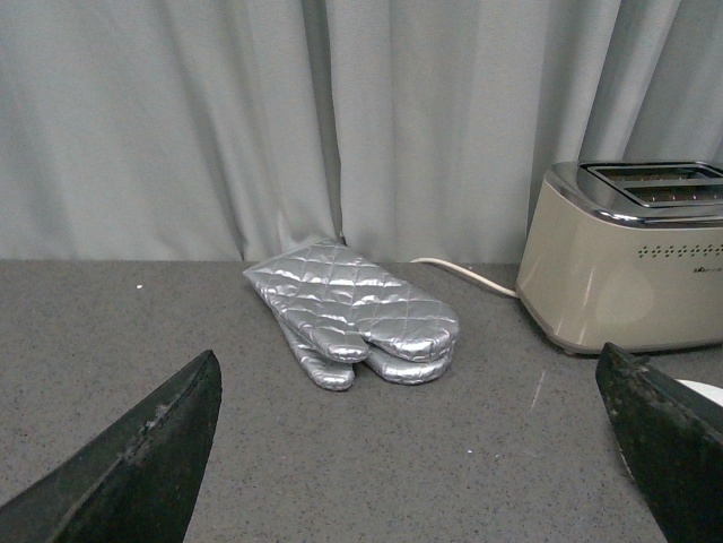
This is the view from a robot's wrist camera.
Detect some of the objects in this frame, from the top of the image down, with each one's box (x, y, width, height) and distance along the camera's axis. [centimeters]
1. white curtain: [0, 0, 723, 262]; 56.2 cm
2. beige toaster: [516, 162, 207, 191]; 42.9 cm
3. silver oven mitt: [245, 240, 214, 143]; 53.5 cm

